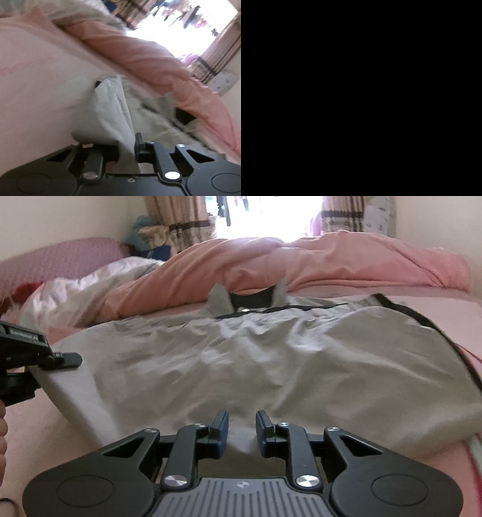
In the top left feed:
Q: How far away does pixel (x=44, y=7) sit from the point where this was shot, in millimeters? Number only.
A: 400
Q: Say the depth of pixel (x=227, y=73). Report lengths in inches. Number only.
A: 74.8
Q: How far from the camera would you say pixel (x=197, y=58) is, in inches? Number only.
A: 81.8
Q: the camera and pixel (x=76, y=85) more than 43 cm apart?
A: No
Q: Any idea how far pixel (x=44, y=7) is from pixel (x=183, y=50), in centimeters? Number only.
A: 289.6
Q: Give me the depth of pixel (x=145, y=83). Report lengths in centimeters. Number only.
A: 59.9
